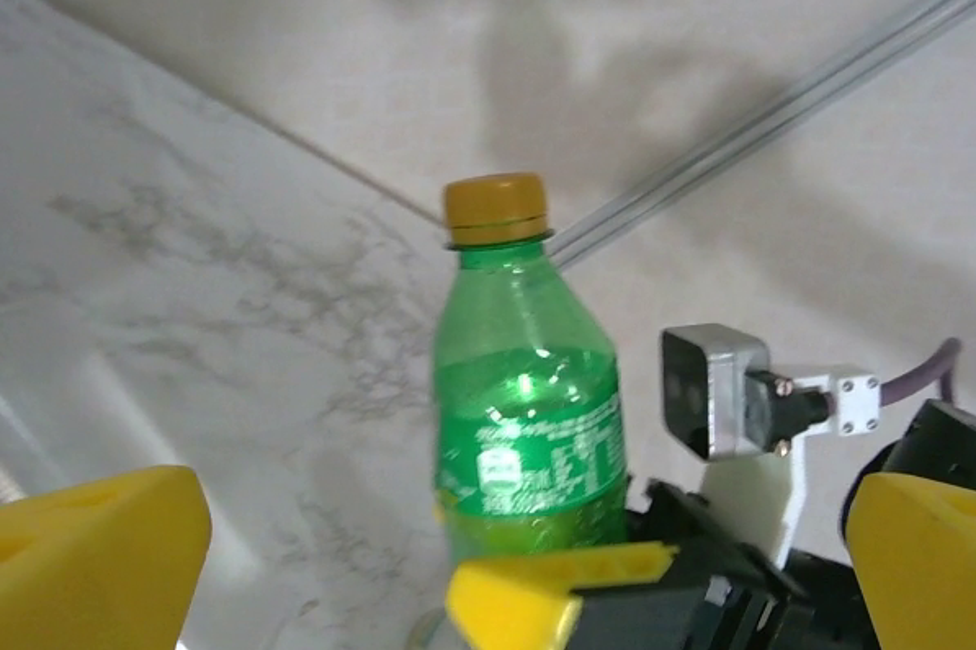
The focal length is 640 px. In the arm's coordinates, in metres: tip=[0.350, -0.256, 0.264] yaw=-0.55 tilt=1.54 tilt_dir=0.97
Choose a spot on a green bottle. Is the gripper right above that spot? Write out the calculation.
Green bottle: pixel (527, 407)
Where the gripper would land: below the image
Gap right in the image ~ 0.034 m
Gap up in the image ~ 0.069 m
Image right, in the arm's axes = (cos(yaw), sin(yaw)) = (cos(-0.55), sin(-0.55)) = (0.853, -0.523)
Image up, in the arm's axes = (-sin(yaw), cos(yaw)) = (0.523, 0.853)
Move = gap right * image right + gap up * image up = 0.034 * (0.853, -0.523) + 0.069 * (0.523, 0.853) = (0.065, 0.041) m
Goal = tip + move = (0.350, -0.256) + (0.065, 0.041) = (0.415, -0.215) m
Distance to move = sqrt(0.065**2 + 0.041**2) = 0.077 m
Lined up (within 0.02 m)? 0.077 >= 0.02, so no
